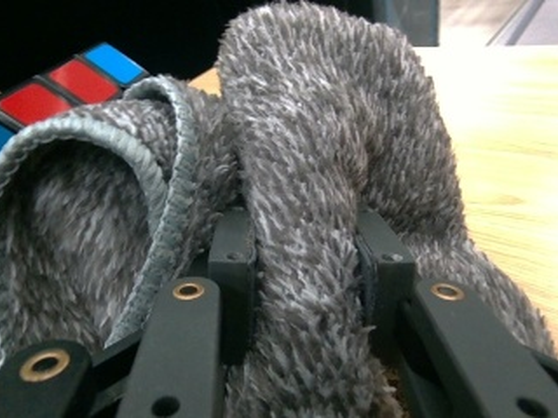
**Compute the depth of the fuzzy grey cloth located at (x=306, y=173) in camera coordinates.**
approx. 8.4 centimeters

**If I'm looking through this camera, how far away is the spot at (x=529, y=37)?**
approx. 161.5 centimeters

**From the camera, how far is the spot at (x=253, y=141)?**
approx. 8.7 centimeters

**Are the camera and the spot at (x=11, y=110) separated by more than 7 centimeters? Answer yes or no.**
yes

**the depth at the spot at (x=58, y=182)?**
approx. 8.8 centimeters

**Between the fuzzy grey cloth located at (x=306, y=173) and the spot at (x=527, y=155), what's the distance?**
approx. 25.0 centimeters

